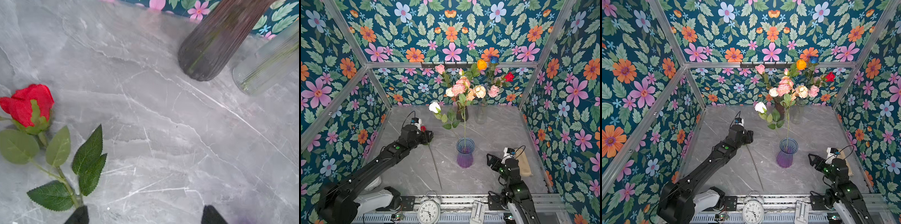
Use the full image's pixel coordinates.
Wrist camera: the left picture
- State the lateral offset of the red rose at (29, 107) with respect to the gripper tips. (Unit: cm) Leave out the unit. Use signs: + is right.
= -14.2
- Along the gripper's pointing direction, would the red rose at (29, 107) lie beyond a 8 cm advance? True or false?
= true
